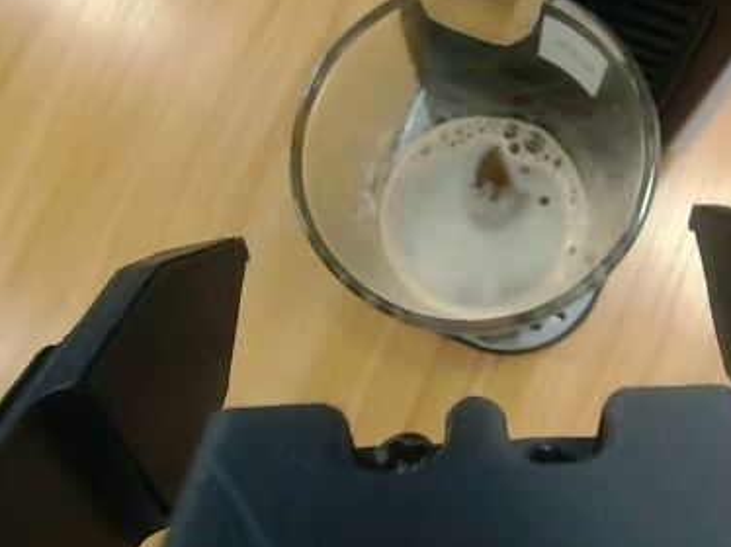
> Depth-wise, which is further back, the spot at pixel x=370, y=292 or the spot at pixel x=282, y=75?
the spot at pixel x=282, y=75
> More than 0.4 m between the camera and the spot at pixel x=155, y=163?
no
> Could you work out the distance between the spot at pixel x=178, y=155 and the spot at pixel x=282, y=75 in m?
0.052 m
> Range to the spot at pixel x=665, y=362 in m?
0.191 m
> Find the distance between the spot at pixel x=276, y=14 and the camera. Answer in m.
0.251 m
